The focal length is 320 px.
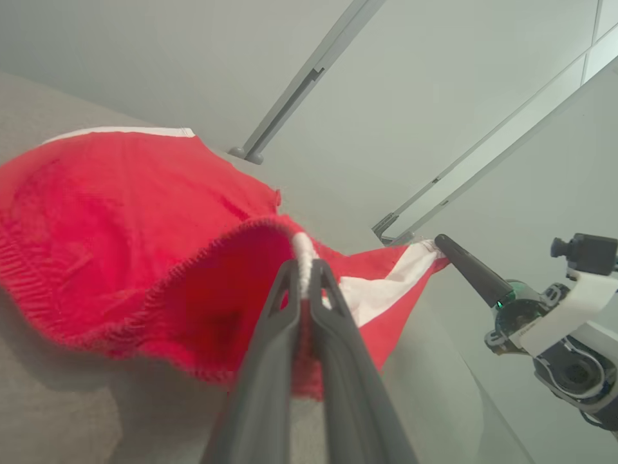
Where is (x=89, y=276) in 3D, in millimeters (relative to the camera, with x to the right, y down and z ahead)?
(-110, 22, 156)

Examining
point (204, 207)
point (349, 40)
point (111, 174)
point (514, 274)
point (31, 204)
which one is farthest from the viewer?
point (514, 274)

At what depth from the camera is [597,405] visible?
23.7 centimetres

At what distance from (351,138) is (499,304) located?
0.754 m

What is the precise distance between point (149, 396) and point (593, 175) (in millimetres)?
1418

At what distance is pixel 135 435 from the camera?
0.435 ft

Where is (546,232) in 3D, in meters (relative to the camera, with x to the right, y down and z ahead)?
(0.871, 0.001, 1.147)

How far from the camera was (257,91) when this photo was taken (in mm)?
685

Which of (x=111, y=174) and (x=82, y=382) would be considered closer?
(x=82, y=382)

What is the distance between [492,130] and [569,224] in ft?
1.524

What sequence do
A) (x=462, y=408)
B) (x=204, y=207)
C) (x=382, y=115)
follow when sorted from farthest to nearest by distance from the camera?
(x=382, y=115)
(x=462, y=408)
(x=204, y=207)

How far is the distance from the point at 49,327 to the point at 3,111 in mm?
170

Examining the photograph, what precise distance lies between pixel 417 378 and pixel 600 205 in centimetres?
113.0

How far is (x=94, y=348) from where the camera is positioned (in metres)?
0.134

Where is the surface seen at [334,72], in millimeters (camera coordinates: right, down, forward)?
(57, -364, 738)

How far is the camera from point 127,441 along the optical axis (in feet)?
0.423

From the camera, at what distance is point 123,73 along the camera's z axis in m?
0.531

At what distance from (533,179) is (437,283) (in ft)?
1.776

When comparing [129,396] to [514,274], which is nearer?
[129,396]

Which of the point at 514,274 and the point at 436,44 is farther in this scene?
the point at 514,274

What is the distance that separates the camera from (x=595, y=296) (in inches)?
9.24

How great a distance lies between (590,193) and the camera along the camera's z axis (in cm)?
106.6

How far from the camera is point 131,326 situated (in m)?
0.137
